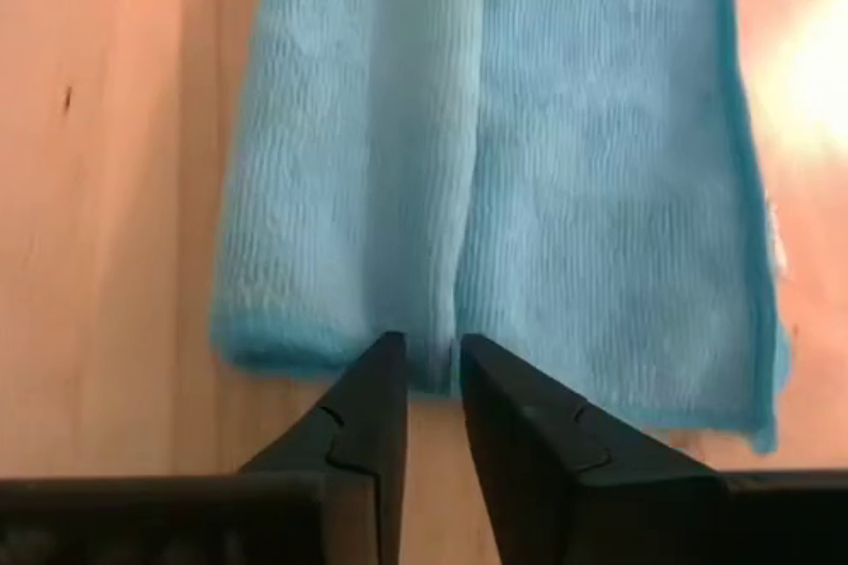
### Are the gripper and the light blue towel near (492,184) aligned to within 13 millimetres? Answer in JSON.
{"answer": false}

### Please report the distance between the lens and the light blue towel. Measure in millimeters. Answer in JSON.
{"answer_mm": 131}

